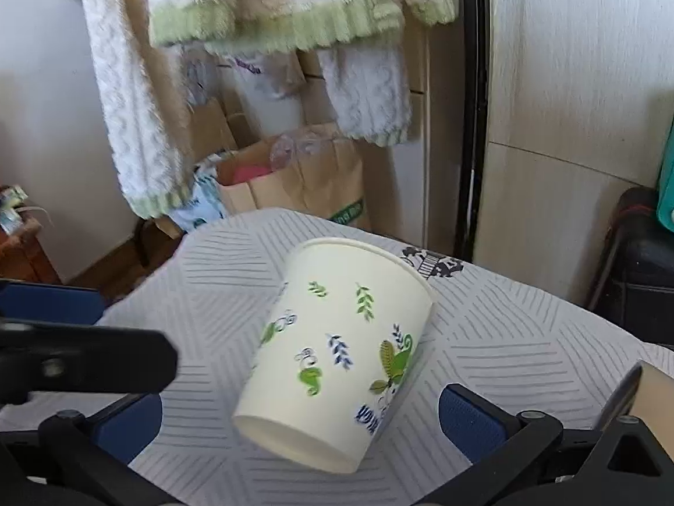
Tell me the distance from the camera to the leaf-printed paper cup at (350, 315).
6.3 inches
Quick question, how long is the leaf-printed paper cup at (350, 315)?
3.6 inches
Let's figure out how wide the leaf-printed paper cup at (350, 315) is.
2.3 inches
